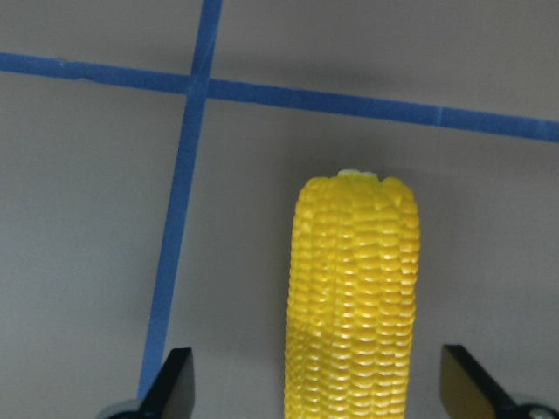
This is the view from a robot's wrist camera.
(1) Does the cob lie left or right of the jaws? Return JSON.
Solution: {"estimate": "right"}
